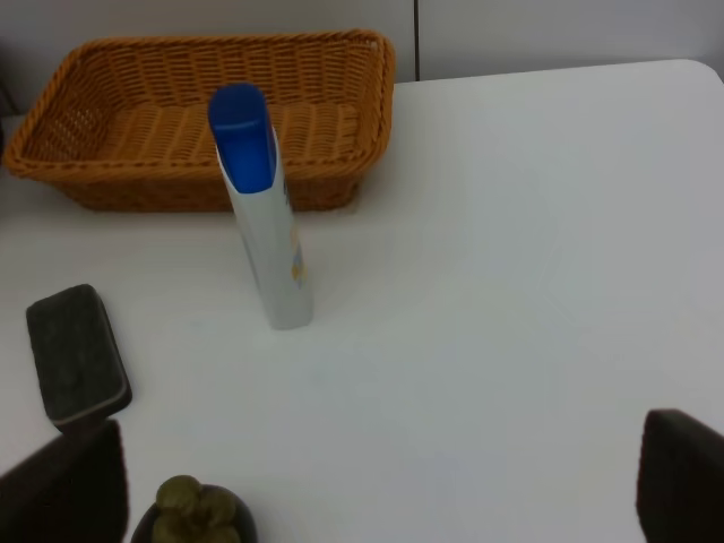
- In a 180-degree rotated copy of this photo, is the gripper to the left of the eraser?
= yes
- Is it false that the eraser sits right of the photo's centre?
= yes
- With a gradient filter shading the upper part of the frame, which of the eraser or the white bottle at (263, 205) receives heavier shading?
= the white bottle
